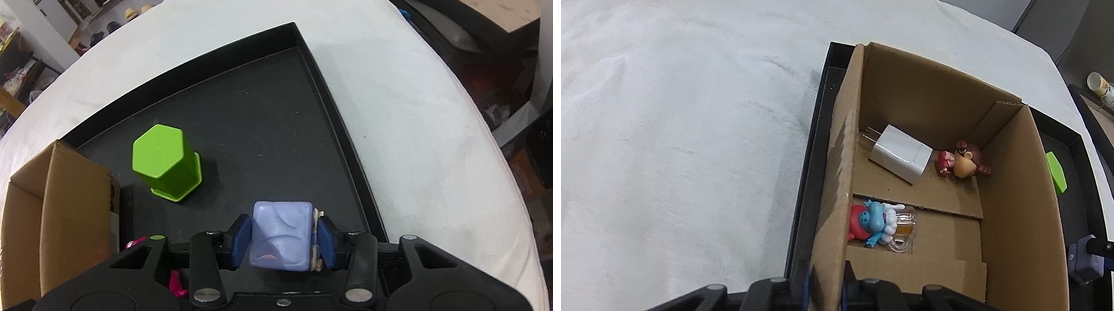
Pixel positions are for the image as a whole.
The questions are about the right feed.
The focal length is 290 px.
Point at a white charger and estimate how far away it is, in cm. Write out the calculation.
Location: (900, 159)
Edges: (877, 139), (925, 168)
Apparent span = sqrt((925 - 877)^2 + (168 - 139)^2) = 56 px
True span ≈ 4.7 cm
Distance from the camera = focal length * true span / apparent span = 290 * 4.7 / 56 = 24.3 cm
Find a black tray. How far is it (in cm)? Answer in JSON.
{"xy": [808, 180], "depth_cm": 23.5}
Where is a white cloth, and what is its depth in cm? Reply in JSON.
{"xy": [666, 126], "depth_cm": 25.0}
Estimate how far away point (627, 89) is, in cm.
26.8
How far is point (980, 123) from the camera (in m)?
0.225
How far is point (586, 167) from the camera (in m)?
0.218
